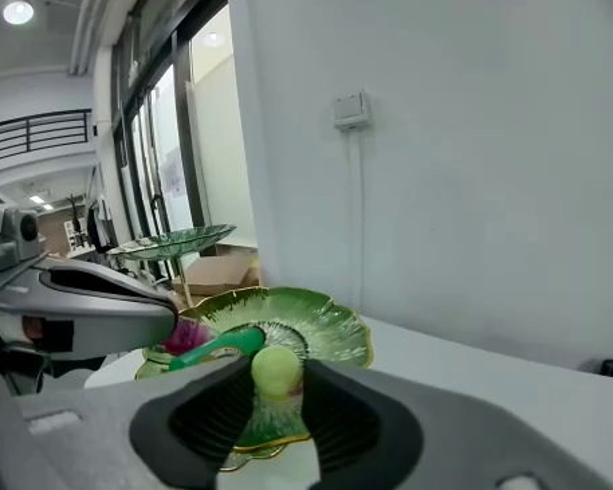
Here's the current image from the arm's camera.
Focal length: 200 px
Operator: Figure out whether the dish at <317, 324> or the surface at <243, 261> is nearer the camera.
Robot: The dish at <317, 324>.
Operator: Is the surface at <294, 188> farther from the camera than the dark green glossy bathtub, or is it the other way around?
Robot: No dark green glossy bathtub visible.
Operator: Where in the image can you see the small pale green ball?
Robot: <276, 369>
